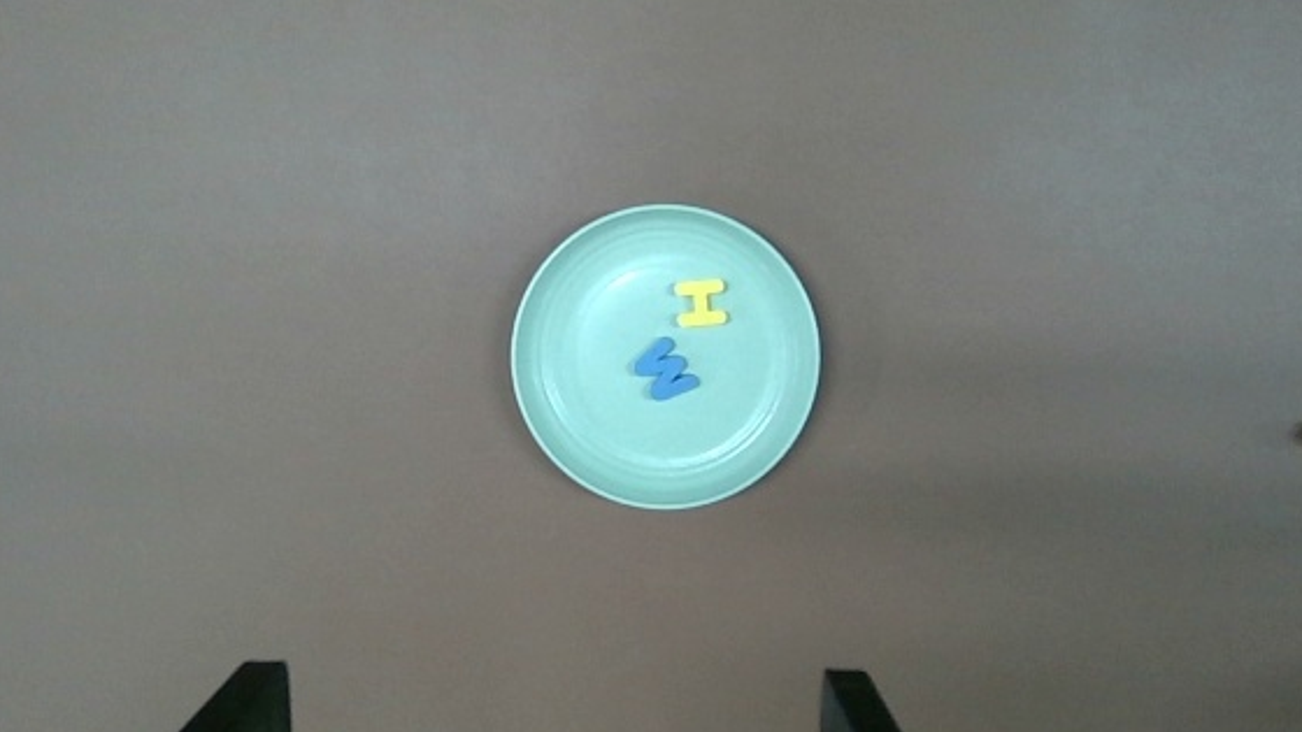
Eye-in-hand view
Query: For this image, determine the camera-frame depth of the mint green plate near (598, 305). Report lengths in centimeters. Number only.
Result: 60
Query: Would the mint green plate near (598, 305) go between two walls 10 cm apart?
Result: No
